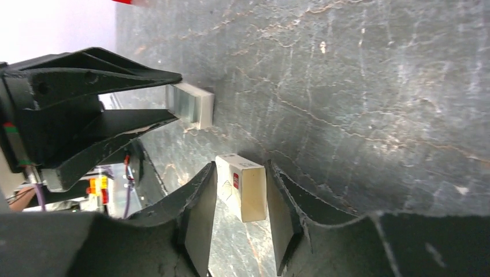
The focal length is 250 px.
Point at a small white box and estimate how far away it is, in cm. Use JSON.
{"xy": [242, 193], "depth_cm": 14.5}
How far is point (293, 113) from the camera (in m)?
0.14
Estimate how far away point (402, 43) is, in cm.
9.2
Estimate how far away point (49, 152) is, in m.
0.17
